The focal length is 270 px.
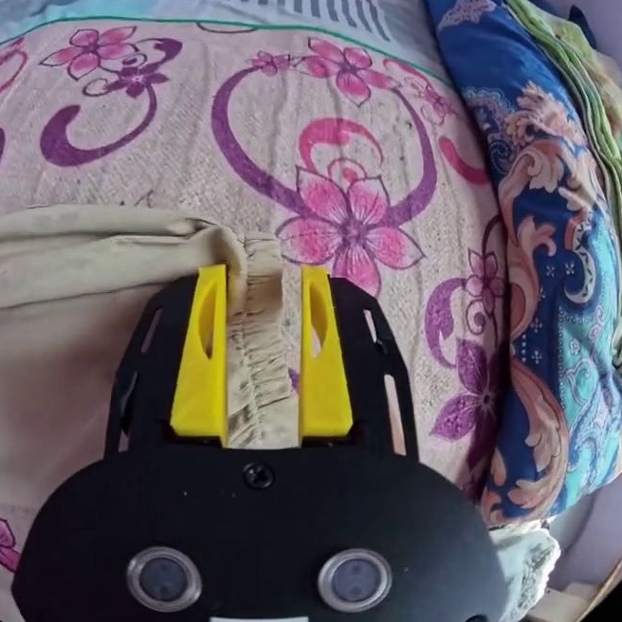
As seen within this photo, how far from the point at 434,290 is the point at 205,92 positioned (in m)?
0.26

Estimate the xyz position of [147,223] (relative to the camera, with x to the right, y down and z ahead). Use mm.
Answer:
(-93, -48, 127)

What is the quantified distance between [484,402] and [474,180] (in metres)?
0.23

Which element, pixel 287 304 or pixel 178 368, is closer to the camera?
pixel 178 368

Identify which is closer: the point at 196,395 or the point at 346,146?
the point at 196,395

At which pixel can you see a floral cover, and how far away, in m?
(338, 120), 0.206 m

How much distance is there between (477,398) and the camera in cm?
22.1

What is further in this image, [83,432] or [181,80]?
[181,80]

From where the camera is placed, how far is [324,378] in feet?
0.25

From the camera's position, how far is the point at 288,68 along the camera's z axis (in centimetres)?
20.0

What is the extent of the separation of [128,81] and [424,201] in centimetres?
30.5

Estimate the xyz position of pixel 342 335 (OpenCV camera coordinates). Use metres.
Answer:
(0.010, 0.008, 0.088)

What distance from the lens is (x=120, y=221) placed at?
0.12 metres

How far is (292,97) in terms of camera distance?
196 millimetres

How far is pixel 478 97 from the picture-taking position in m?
0.24

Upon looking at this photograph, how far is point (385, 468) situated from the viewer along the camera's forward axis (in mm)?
53

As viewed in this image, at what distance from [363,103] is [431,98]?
0.393 ft

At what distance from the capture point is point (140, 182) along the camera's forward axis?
0.15m
